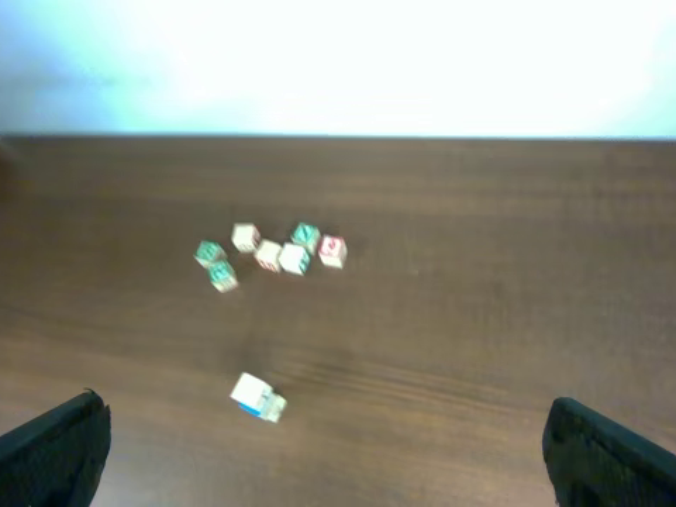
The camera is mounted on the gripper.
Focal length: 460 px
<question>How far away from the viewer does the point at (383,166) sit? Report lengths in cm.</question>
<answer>74.0 centimeters</answer>
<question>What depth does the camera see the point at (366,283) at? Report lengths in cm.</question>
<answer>64.3 centimeters</answer>
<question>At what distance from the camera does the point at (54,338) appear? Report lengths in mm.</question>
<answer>683 millimeters</answer>
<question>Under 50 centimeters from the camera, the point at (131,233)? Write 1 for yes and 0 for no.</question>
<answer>0</answer>
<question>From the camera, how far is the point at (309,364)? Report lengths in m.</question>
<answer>0.599 meters</answer>
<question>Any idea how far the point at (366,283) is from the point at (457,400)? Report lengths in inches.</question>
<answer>7.6 inches</answer>
